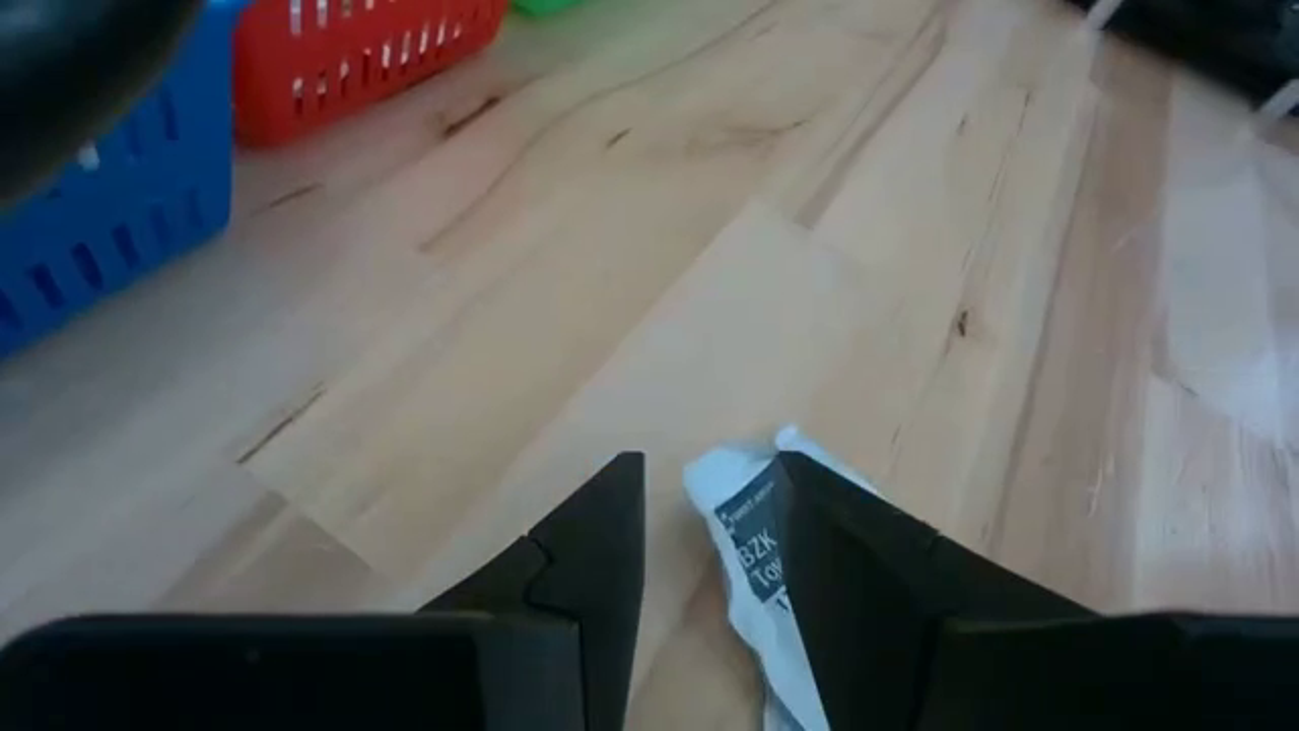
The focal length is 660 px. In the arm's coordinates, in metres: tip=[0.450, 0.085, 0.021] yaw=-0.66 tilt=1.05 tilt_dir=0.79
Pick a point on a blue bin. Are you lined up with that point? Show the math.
Blue bin: at (132, 206)
Where the gripper would land if it went straight down: (675, 556)
Offset right in the picture ≈ -0.108 m
Offset up in the picture ≈ 0.044 m
Picture right, in the arm's axes = (cos(yaw), sin(yaw)) = (cos(-0.66), sin(-0.66)) = (0.790, -0.613)
Picture up, in the arm's axes = (-sin(yaw), cos(yaw)) = (0.613, 0.790)
Move = offset right × picture right + offset up × picture up = -0.108 × (0.790, -0.613) + 0.044 × (0.613, 0.790) = (-0.058, 0.101) m
New position = tip + move = (0.450, 0.085) + (-0.058, 0.101) = (0.392, 0.186) m
Distance to move = √((-0.058)² + 0.101²) = 0.116 m
Lined up (within 0.02 m)? 0.116 ≥ 0.02, so no
